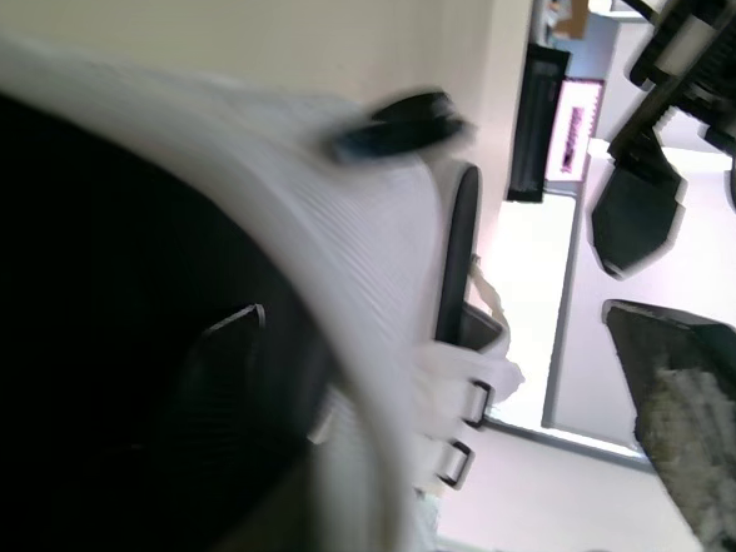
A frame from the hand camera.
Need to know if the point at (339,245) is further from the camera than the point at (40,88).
Yes
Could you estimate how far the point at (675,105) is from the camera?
0.191 m
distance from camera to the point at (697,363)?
0.071 m
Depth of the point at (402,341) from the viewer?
0.103 m
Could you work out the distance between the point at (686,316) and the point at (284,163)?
0.074 m
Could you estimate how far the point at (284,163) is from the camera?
0.088 m
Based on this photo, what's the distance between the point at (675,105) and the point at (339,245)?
0.173 m
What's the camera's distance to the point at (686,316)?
0.082 m
